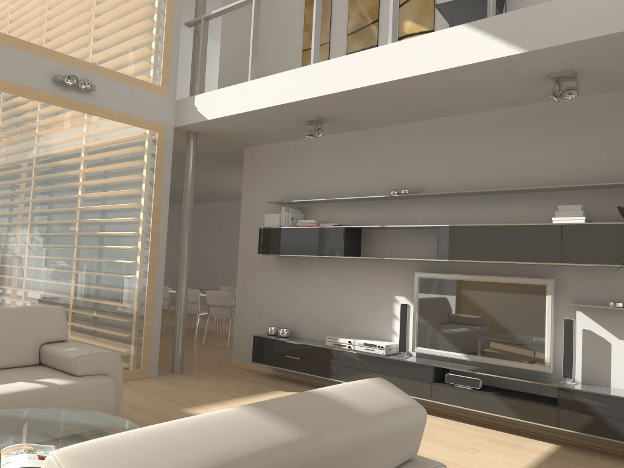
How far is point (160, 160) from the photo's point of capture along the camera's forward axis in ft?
19.1

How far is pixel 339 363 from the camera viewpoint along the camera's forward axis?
17.2ft

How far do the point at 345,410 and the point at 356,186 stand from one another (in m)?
4.16

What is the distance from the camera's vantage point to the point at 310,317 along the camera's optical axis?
5906 millimetres

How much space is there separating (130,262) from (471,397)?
11.5ft

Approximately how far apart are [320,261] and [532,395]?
8.22 ft

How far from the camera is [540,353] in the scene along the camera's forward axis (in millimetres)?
4261

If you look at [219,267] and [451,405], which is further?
[219,267]

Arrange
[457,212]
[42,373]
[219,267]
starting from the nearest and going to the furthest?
1. [42,373]
2. [457,212]
3. [219,267]

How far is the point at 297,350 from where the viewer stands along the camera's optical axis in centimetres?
560

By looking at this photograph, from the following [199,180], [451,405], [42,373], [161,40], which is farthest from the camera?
[199,180]

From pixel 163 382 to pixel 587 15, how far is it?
480 cm

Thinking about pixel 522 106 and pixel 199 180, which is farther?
pixel 199 180

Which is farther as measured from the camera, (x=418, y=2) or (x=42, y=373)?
(x=418, y=2)

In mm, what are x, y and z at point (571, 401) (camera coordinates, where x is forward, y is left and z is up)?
(3901, -1872, -1207)

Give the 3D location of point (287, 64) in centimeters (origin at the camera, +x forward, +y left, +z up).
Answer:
(644, 29, 202)

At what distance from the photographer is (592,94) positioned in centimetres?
425

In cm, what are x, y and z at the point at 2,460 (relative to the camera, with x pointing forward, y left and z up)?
(220, 126, -92)

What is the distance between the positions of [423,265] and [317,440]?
3784mm

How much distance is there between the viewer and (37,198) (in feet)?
15.8

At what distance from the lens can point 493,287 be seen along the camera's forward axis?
455 cm

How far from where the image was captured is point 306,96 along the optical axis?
472 centimetres

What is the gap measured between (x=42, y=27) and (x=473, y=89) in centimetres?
381
